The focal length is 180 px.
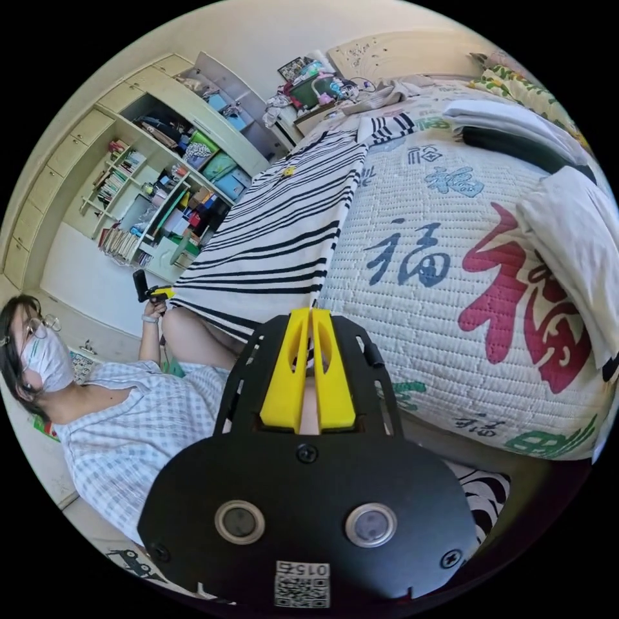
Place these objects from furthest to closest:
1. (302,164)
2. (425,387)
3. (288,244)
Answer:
(302,164), (288,244), (425,387)

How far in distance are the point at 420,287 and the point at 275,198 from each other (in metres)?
0.43

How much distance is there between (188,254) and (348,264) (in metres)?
2.07

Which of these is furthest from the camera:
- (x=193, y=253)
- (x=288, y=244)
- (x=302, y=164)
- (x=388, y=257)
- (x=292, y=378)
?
(x=193, y=253)

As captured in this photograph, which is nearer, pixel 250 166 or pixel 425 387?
pixel 425 387

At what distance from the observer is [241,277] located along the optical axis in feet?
1.02

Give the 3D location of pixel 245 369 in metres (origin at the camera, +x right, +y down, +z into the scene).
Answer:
(-0.028, 0.025, 0.076)

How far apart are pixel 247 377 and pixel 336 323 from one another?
0.06m

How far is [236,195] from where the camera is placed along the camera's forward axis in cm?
195.7

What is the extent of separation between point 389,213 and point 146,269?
2155 mm

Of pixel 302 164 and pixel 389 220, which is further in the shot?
pixel 302 164

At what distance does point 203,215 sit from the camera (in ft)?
6.01

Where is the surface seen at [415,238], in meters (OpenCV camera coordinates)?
(0.120, -0.083, 0.171)

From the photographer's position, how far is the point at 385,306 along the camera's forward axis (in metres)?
0.17

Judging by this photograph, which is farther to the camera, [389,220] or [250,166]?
[250,166]

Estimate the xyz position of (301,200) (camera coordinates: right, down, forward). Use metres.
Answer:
(-0.012, -0.221, 0.320)

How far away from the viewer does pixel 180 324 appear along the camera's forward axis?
0.50 metres

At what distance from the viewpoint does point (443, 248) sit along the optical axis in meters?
0.15

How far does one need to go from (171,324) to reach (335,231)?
566mm

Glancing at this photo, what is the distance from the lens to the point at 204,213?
1.78 m

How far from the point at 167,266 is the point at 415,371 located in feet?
7.14

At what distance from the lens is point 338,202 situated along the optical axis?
0.806ft

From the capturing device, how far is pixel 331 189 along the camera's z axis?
0.28m
